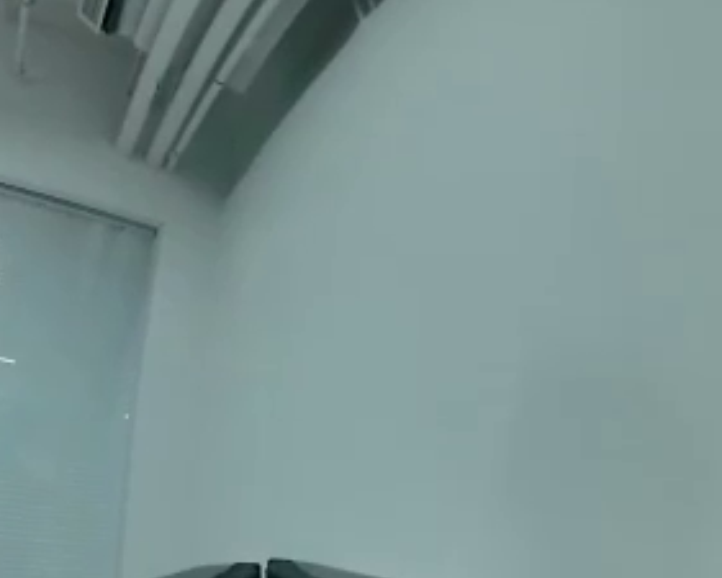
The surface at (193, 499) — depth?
1167 millimetres, roughly.
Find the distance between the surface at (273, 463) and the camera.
Somewhere near 893 millimetres.
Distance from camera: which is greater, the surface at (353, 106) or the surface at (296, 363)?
The more distant is the surface at (353, 106).
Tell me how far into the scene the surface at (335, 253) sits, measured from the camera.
1020 millimetres, roughly.
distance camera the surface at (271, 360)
About 1077 millimetres from the camera.
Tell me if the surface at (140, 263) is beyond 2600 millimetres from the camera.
No
